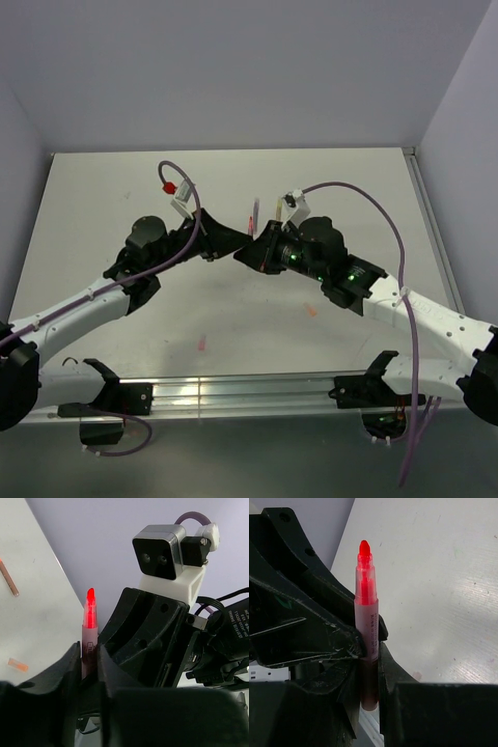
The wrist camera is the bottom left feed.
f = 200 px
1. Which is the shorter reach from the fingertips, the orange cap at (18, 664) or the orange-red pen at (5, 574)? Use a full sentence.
For the orange cap at (18, 664) versus the orange-red pen at (5, 574), the item nearer the tool tip is the orange cap.
